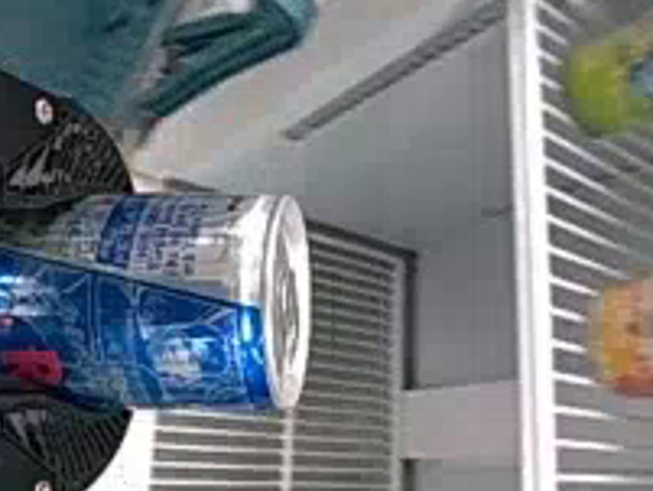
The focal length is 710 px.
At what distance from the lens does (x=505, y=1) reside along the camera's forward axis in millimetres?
463

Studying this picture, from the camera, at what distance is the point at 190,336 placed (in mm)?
153

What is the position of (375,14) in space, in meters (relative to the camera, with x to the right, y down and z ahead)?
(0.033, -0.154, 0.483)

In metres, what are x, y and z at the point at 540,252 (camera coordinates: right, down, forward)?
(0.111, 0.004, 0.361)

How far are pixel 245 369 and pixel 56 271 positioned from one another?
47 mm

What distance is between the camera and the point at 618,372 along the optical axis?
355 millimetres

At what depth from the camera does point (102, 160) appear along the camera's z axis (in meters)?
0.18

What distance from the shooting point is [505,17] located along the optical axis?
477 millimetres

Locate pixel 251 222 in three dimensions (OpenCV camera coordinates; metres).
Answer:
(-0.017, -0.005, 0.164)

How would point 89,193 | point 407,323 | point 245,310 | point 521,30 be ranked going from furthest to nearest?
point 407,323 → point 521,30 → point 89,193 → point 245,310

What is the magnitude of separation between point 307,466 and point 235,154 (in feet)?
1.18

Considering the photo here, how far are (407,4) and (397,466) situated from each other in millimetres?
587

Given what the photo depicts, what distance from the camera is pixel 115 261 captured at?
15.8cm

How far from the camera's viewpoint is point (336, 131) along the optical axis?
2.118 ft

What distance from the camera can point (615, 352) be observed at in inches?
13.93

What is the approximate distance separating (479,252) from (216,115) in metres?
0.38

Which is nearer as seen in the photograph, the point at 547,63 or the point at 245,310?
the point at 245,310

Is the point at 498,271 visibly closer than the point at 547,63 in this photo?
No

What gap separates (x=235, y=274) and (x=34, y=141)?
0.171 ft

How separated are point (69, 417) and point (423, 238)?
78.4 cm

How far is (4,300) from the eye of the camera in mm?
159

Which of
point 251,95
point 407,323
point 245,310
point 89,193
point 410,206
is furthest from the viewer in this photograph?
point 407,323

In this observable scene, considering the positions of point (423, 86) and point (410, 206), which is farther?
point (410, 206)
